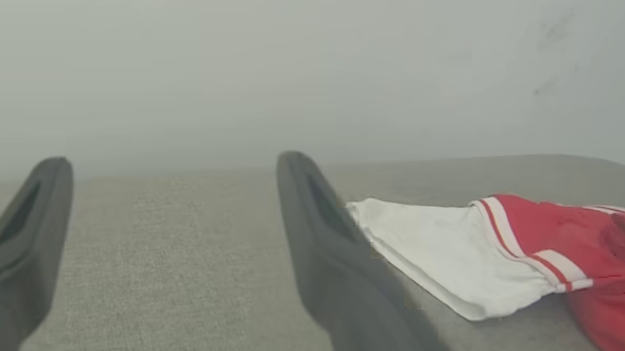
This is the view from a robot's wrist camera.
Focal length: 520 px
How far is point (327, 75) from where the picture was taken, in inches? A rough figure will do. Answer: 26 inches
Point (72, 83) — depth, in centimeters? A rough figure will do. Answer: 52 centimeters
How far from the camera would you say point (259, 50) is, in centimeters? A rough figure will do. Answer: 61 centimeters
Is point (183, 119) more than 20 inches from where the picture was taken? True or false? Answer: true
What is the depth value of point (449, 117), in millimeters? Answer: 811 millimeters
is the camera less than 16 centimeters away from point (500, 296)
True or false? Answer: false
